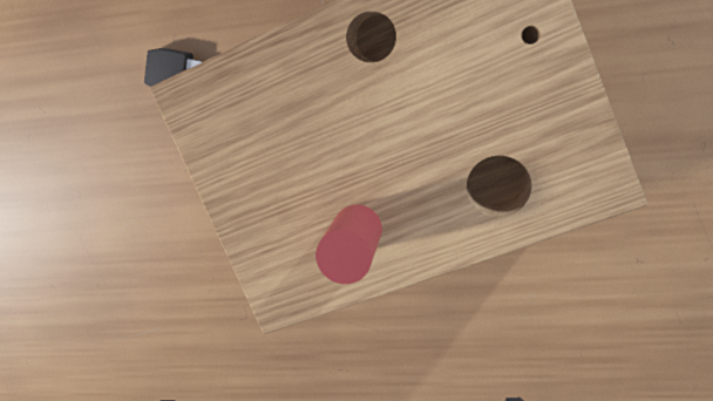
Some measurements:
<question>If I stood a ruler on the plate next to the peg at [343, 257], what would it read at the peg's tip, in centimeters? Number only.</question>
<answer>2.9</answer>
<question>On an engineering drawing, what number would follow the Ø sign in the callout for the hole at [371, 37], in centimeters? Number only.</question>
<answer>1.6</answer>
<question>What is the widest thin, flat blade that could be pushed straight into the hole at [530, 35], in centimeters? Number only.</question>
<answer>0.6</answer>
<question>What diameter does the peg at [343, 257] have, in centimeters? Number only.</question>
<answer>1.7</answer>
